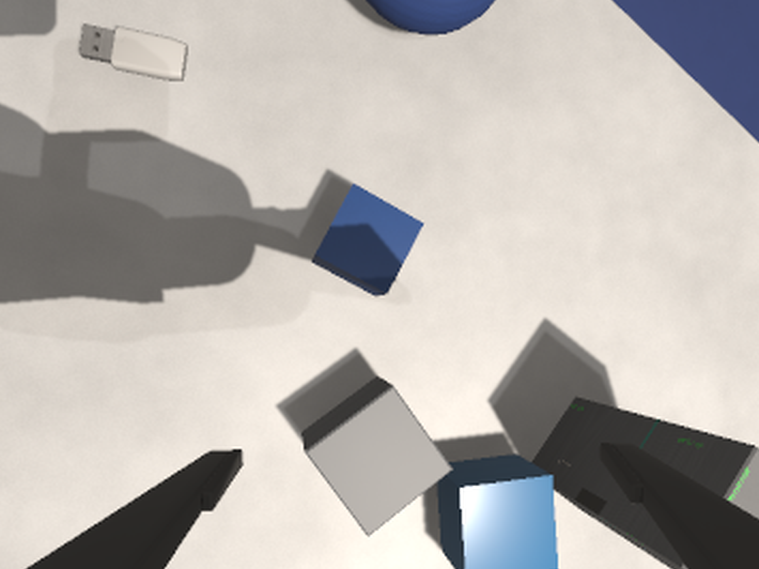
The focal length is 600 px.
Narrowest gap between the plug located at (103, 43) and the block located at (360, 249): 8.0 cm
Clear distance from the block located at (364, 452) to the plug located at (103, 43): 14.6 cm
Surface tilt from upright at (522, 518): 90 deg
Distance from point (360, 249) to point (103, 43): 12.9 cm
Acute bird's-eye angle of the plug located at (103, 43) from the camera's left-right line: 8 deg
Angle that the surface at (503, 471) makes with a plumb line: 1 deg
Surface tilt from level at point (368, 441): 0 deg
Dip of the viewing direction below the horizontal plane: 81 deg
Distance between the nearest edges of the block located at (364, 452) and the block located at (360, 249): 3.5 cm
